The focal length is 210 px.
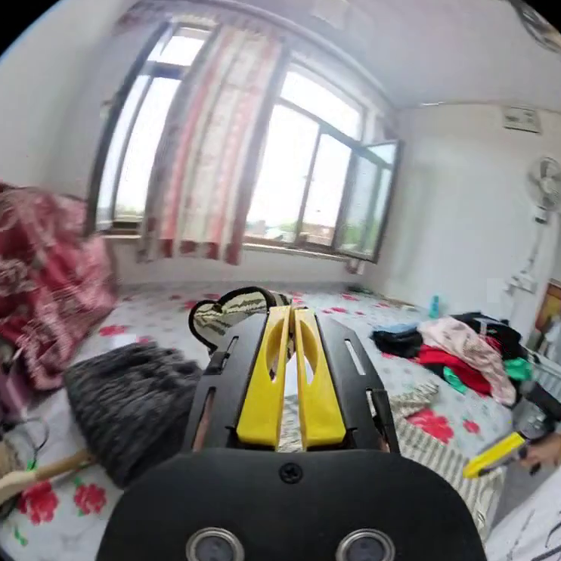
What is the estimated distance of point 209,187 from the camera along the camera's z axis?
4.171ft

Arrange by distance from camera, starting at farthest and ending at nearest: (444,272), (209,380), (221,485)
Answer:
1. (444,272)
2. (209,380)
3. (221,485)

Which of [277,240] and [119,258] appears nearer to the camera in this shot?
[119,258]

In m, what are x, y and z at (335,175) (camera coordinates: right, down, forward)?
(0.495, -0.993, 1.852)

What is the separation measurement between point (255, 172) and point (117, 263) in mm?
1040

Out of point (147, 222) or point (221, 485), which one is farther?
point (147, 222)

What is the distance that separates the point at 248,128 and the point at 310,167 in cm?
65.4

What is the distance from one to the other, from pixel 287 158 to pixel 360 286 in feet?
4.901

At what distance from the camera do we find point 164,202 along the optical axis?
1.143 metres

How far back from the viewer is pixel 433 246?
1621mm

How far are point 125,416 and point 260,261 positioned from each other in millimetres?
1403

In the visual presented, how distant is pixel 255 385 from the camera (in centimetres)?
7.2

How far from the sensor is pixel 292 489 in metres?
0.035

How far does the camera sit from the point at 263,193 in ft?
5.223

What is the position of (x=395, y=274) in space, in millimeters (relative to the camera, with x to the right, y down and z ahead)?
(1145, -91, 1942)

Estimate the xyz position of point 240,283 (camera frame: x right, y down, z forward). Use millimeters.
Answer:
(-300, 15, 1575)

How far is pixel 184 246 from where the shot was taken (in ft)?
4.221

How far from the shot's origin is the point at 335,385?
71 millimetres

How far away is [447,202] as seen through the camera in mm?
1460

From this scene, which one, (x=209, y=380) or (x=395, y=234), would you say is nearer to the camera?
(x=209, y=380)

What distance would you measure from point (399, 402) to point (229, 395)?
733 millimetres

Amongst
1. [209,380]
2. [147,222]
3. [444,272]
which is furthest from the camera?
[444,272]

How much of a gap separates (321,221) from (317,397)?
2.025m
